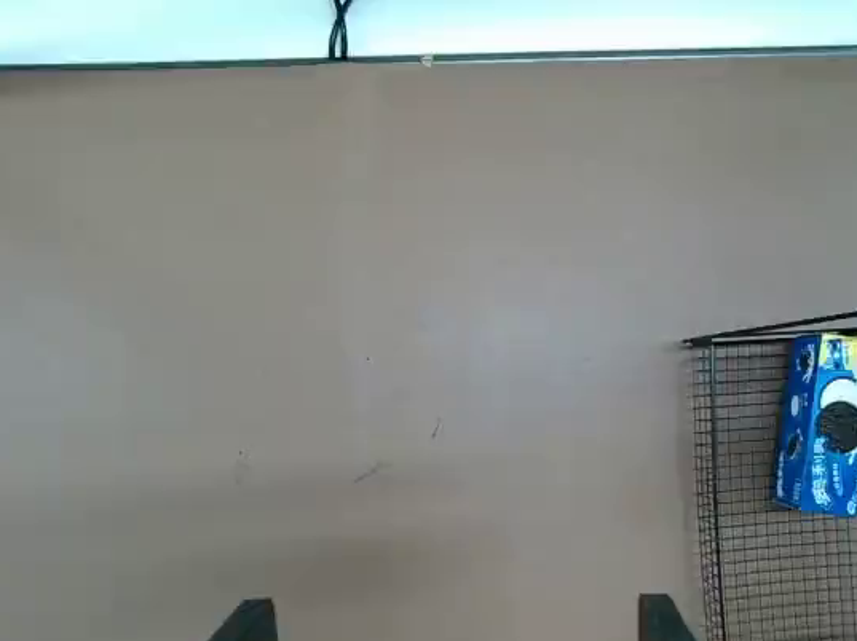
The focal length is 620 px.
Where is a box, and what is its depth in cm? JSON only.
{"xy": [822, 426], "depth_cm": 59.0}
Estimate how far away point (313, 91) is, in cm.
61.5
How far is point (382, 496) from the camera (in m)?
0.62
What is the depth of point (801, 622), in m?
0.65
